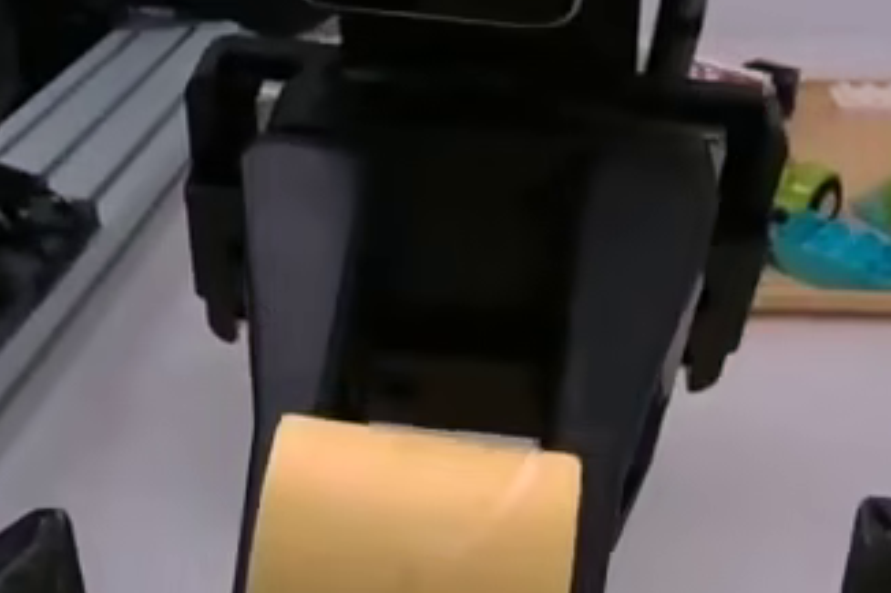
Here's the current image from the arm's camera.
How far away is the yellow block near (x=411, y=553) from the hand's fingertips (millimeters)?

10 mm.

